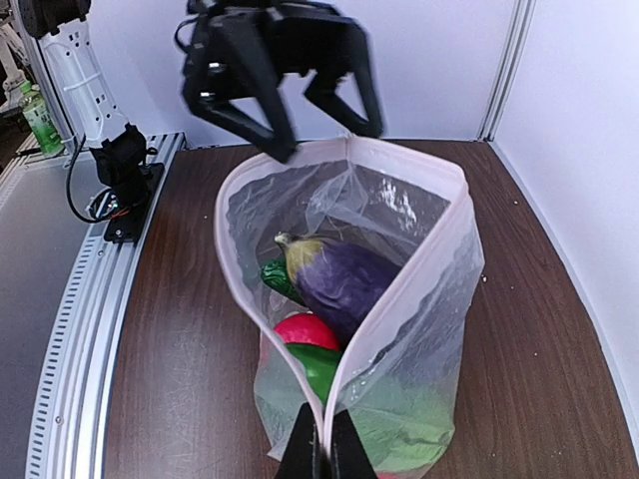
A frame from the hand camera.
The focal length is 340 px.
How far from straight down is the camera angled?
40°
